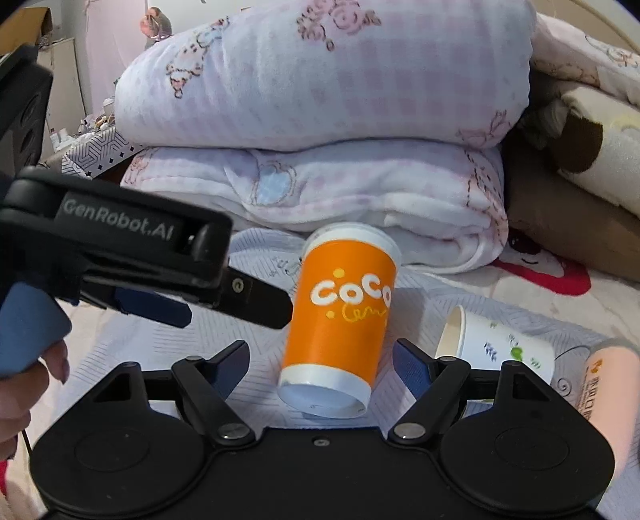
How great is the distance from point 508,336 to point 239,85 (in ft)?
1.09

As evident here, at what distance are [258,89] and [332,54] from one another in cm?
8.8

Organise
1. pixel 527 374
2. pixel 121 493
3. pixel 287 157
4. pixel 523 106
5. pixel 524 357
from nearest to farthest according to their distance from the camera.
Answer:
1. pixel 121 493
2. pixel 527 374
3. pixel 524 357
4. pixel 523 106
5. pixel 287 157

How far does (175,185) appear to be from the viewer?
37.0 centimetres

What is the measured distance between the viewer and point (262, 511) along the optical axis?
3.7 centimetres

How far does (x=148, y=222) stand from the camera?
73 mm

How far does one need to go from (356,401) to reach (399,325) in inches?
3.62

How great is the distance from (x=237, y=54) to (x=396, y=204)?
0.23m

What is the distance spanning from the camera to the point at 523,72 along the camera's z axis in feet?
0.57

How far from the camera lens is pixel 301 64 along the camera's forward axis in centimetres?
22.9

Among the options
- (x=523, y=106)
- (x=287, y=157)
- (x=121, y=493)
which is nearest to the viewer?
(x=121, y=493)

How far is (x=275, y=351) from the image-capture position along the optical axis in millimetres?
241

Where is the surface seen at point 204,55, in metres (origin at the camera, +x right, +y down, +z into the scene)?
(-0.135, -0.260, 0.262)

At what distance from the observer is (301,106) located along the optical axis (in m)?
0.26

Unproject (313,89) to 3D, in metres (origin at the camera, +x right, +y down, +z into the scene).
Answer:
(-0.005, -0.177, 0.245)

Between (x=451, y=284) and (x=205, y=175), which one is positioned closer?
(x=451, y=284)

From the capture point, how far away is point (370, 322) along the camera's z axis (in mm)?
190

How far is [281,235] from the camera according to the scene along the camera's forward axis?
345 millimetres

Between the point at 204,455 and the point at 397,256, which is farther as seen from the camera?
the point at 397,256

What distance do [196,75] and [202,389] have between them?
353 mm

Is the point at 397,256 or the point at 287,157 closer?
the point at 397,256

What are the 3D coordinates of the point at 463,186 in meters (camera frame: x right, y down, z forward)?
(0.133, -0.083, 0.246)

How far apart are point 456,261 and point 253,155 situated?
0.28 meters
